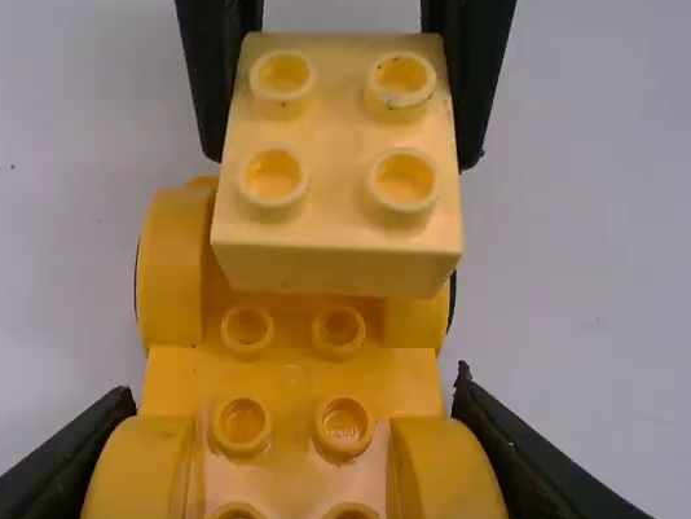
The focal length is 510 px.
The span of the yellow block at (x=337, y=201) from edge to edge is three centimetres.
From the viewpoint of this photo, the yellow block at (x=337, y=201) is seven centimetres away.
